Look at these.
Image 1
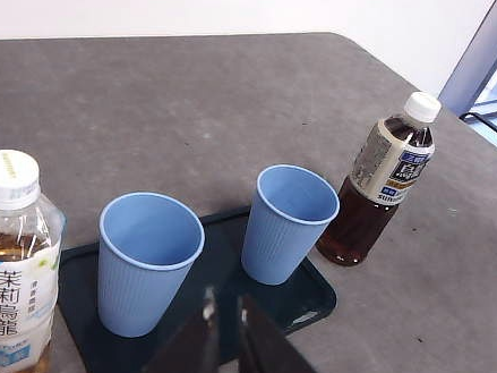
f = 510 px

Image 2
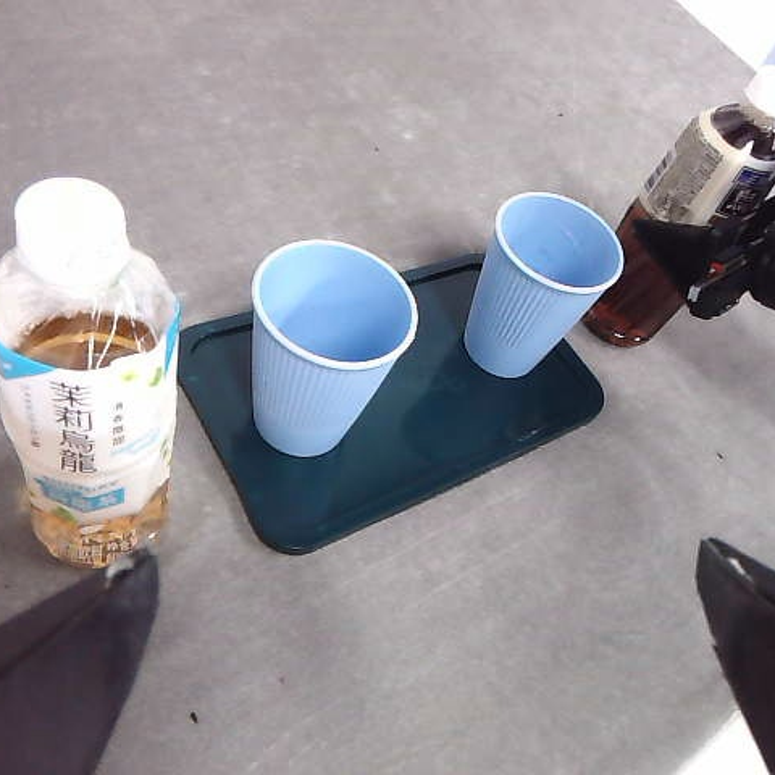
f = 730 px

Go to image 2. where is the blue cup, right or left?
right
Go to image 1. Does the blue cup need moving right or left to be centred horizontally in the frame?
right
